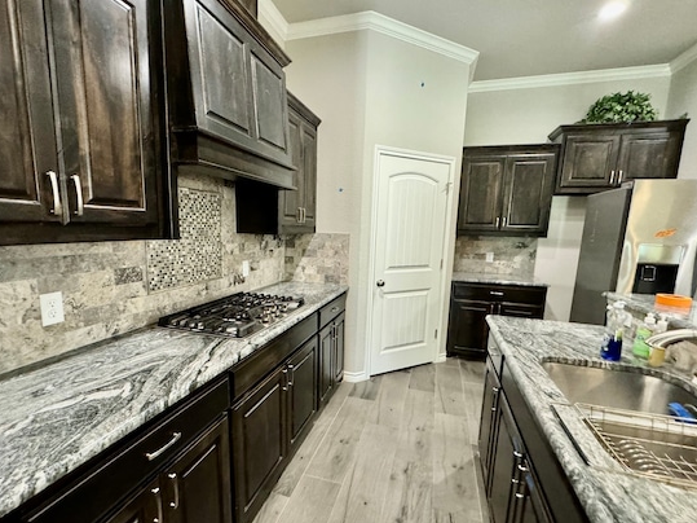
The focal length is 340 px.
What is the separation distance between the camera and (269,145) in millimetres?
1957

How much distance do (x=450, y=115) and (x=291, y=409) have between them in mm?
3011

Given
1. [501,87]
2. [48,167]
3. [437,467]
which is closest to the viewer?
[48,167]

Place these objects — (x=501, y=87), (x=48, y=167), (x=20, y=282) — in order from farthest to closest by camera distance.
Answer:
(x=501, y=87) > (x=20, y=282) > (x=48, y=167)

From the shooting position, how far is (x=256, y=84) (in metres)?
1.83

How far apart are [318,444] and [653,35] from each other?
14.4 feet

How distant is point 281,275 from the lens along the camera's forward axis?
323 centimetres

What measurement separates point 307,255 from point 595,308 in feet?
8.74

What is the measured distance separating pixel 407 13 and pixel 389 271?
6.99ft

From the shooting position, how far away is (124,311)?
5.11 ft

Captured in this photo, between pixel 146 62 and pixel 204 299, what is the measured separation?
4.32ft

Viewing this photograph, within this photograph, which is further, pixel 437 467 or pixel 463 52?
pixel 463 52

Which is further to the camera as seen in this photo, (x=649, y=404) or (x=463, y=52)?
(x=463, y=52)

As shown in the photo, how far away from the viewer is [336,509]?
1.80m

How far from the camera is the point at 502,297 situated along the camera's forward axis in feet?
12.5

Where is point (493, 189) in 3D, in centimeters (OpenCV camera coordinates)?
(162, -79, 398)

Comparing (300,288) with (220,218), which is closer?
(220,218)

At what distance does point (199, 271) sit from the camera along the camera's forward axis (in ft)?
6.82

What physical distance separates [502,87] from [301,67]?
2455 millimetres

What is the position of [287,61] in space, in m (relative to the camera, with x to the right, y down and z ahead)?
(-0.39, -1.24, 2.19)

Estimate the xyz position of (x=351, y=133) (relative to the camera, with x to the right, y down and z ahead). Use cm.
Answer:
(1, -111, 307)

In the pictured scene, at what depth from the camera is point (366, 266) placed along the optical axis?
3.17 m

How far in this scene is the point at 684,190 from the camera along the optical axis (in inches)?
105
